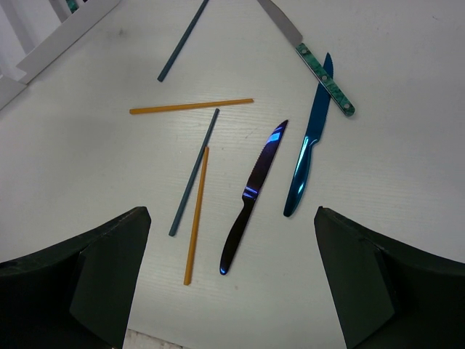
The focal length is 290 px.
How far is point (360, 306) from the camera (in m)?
0.095
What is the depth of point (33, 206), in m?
0.464
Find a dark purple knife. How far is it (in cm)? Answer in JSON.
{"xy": [254, 195], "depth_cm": 36.8}
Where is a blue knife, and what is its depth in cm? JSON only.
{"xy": [309, 149], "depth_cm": 35.5}
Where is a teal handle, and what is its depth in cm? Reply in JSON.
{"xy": [309, 59], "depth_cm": 36.1}
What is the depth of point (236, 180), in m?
0.379
